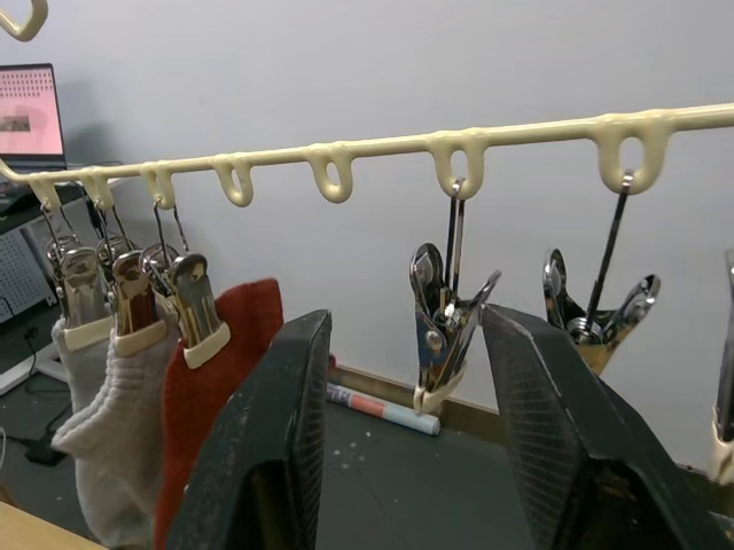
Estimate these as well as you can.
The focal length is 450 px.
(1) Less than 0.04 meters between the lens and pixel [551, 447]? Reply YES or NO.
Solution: NO
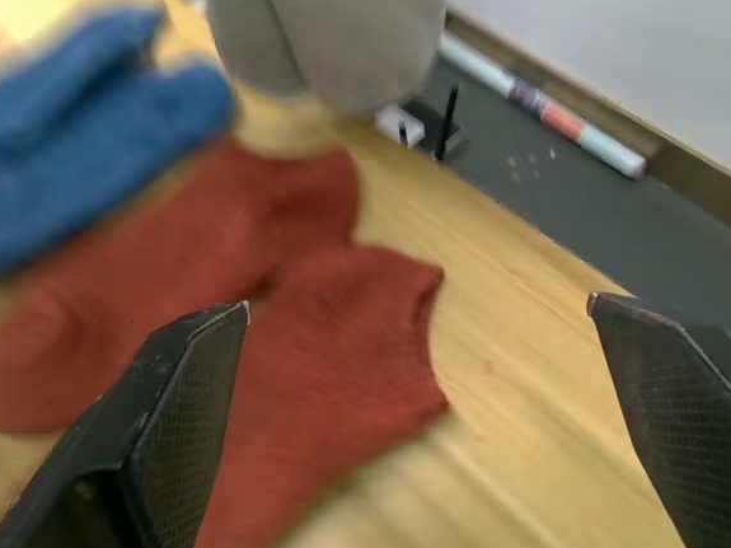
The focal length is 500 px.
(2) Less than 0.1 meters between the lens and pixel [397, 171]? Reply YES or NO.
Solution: NO
